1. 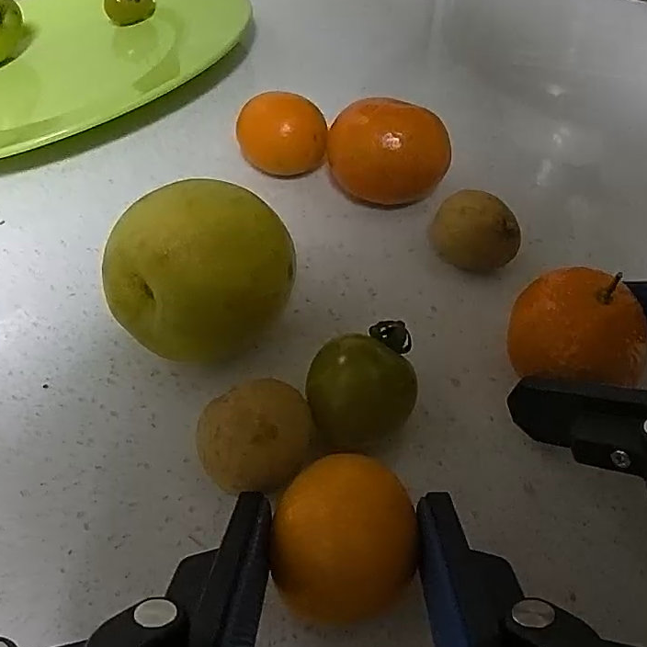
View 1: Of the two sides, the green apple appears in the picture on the left.
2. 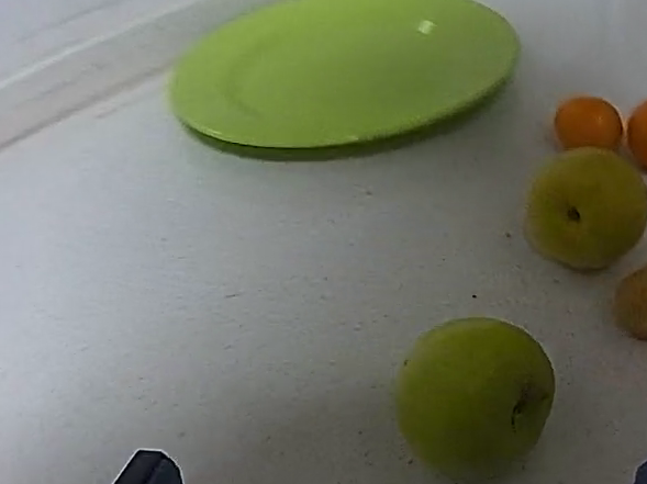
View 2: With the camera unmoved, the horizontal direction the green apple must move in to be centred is left.
